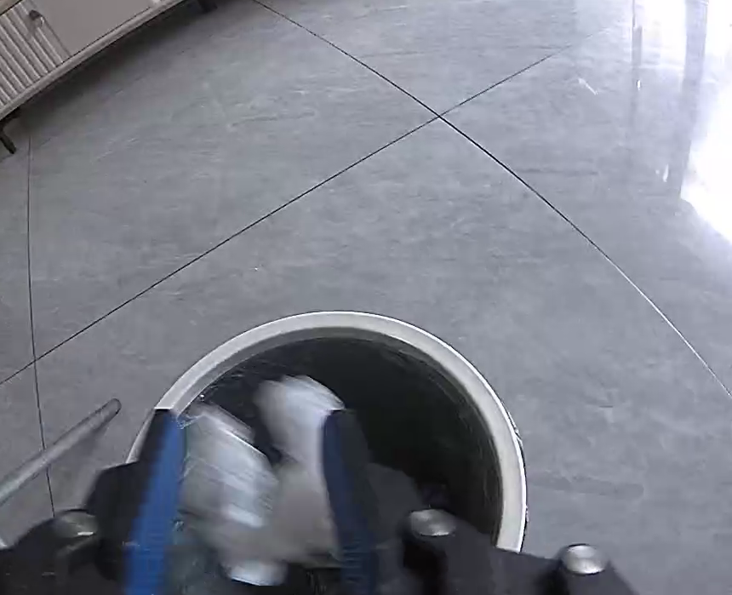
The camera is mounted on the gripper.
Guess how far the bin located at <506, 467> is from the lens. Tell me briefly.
266 mm, roughly.
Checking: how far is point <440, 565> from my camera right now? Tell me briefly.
Roughly 76 mm.
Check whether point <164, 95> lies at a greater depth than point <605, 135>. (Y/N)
Y
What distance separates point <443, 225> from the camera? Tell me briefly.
It's roughly 717 mm from the lens.
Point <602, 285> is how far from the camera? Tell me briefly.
It's roughly 610 mm from the lens.
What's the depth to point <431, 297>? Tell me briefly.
About 658 mm from the camera.
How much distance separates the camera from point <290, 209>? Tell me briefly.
It's about 801 mm away.
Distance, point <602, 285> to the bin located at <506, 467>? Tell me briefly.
The distance is about 421 mm.
